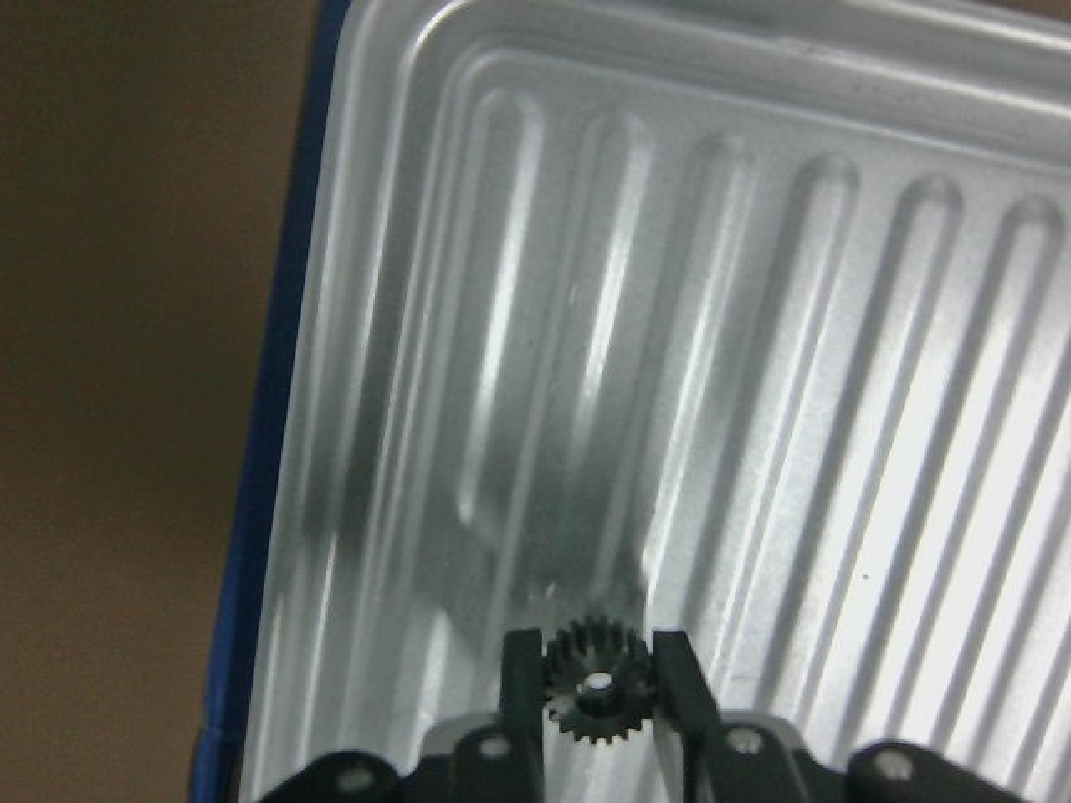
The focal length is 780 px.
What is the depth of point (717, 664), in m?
0.17
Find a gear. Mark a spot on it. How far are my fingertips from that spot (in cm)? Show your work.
Where the fingertips would meet: at (596, 681), depth ≈ 16.0 cm
Gear: at (596, 664), depth ≈ 14.2 cm
Forward = object depth − fingertip depth = 14.2 − 16.0 = -1.8 cm
Right of the fingertips ≈ -0.1 cm
Down from the fingertips ≈ -1.0 cm
Distance = √(forward² + right² + down²) = √((-1.8)² + (-0.1)² + (-1.0)²) = 2.1 cm
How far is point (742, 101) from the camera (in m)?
0.14
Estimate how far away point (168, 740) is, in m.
0.17
